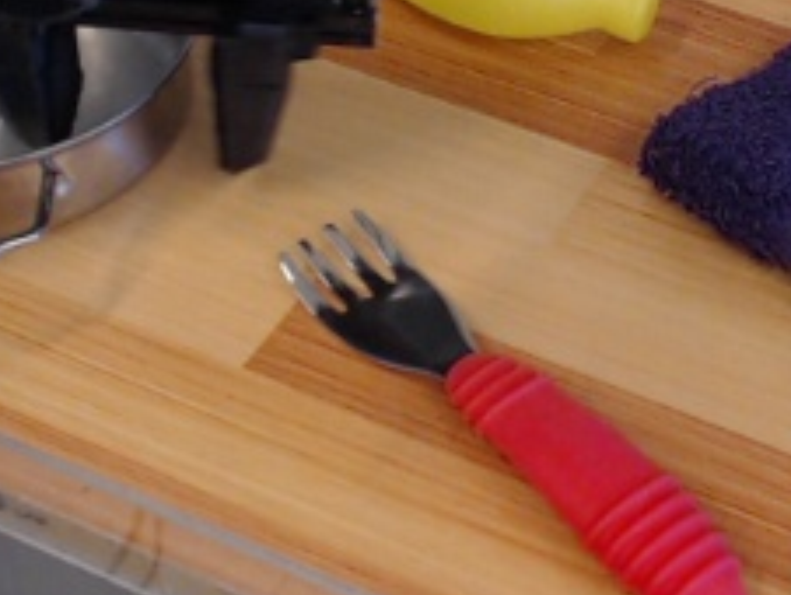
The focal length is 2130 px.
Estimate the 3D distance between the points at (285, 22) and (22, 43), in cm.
5.5
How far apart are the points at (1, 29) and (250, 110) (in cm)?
5.5
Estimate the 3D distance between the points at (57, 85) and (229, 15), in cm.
5.5
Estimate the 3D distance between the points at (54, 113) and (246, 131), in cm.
4.5
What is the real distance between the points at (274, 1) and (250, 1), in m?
0.005
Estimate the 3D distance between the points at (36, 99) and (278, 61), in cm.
5.6
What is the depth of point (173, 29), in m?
0.459
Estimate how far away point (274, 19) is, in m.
0.449
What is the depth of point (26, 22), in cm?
44.4
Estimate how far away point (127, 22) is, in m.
0.458
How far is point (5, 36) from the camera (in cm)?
44.7
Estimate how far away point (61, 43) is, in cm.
48.1
